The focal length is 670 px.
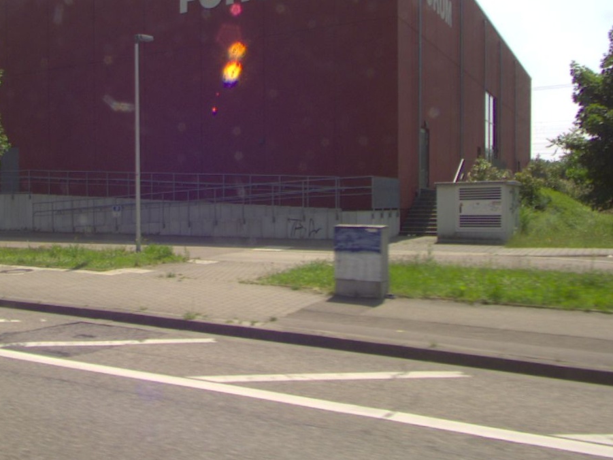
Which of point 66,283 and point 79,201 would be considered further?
point 79,201

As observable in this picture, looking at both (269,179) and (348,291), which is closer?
(348,291)

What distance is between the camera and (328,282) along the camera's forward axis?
11806mm

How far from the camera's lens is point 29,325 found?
29.2 feet

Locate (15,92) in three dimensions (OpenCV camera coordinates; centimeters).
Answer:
(-1513, -690, 3280)

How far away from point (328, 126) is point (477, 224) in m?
7.45

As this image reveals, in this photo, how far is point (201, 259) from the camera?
16.9 m

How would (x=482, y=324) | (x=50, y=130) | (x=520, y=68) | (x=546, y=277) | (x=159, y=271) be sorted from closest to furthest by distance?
(x=482, y=324) → (x=546, y=277) → (x=159, y=271) → (x=50, y=130) → (x=520, y=68)

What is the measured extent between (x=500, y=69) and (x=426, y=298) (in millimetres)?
40662

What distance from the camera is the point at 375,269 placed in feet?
35.2

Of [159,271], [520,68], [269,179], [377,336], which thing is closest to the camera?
[377,336]

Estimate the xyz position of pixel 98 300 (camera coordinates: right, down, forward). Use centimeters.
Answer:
(-340, 112, 1062)

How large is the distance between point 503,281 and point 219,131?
19067mm

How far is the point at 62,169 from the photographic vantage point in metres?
31.7

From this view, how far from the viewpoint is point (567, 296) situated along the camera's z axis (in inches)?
406

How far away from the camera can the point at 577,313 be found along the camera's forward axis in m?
9.78

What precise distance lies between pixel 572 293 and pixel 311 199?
55.8 ft

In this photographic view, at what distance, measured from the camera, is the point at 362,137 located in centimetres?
2585

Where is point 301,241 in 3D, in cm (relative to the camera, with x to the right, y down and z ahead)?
(-20, 37, 2258)

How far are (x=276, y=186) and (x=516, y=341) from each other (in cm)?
1802

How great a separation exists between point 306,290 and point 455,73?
25.4 metres

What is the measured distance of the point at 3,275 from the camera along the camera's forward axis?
13.5 metres

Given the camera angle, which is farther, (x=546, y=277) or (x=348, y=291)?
(x=546, y=277)
